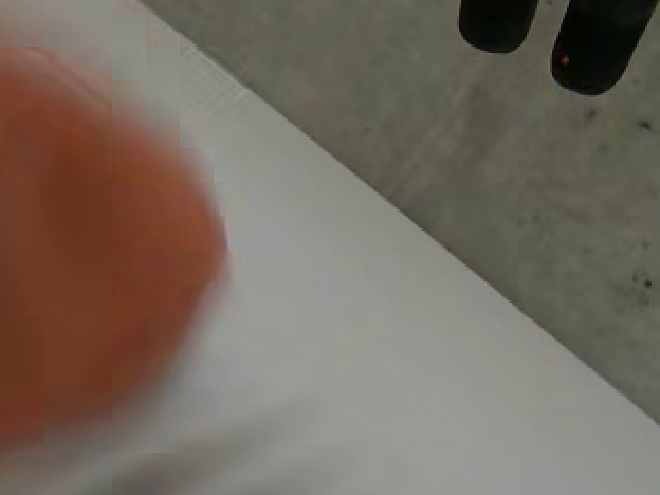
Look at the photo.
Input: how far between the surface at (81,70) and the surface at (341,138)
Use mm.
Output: About 269 millimetres
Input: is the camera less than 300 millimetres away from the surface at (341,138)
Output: Nope
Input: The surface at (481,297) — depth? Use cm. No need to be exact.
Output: About 66 centimetres
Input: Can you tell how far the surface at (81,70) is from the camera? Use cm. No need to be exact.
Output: About 56 centimetres
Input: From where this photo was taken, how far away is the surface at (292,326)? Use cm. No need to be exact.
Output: About 42 centimetres
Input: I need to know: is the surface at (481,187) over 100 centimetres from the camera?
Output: Nope
